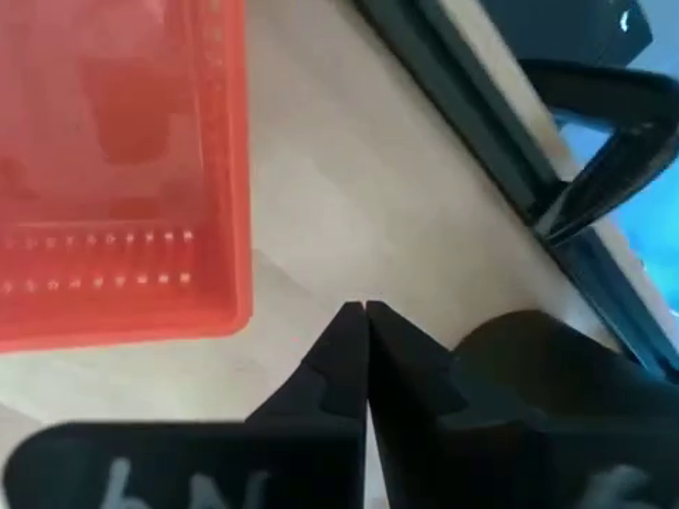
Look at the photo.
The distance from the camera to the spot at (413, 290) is 0.254 m.
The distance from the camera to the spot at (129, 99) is 0.170 m.
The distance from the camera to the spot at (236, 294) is 0.136 m.
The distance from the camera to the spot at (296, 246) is 0.223 m.
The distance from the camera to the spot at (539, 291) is 0.279 m.
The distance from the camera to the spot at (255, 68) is 0.182 m.
